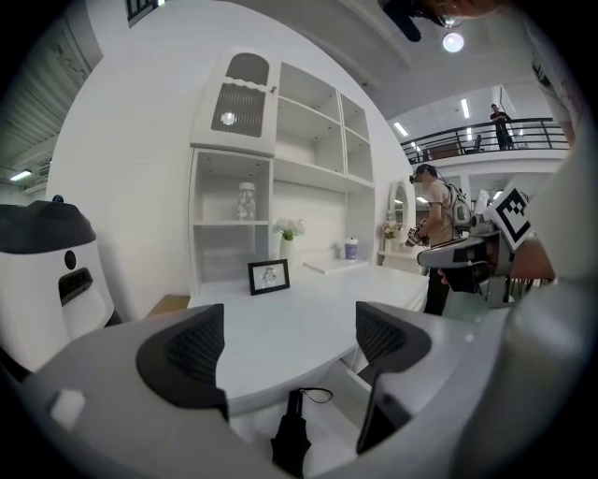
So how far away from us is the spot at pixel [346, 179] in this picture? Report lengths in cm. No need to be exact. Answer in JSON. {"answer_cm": 71}
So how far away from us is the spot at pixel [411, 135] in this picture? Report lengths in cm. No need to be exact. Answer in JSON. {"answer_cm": 347}
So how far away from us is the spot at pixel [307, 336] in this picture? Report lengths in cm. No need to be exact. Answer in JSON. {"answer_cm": 27}
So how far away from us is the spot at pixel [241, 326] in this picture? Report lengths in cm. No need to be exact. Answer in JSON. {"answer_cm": 29}
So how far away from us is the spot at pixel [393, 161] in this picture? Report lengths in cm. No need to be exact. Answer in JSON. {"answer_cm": 153}
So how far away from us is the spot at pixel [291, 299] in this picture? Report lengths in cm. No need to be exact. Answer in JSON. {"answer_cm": 43}
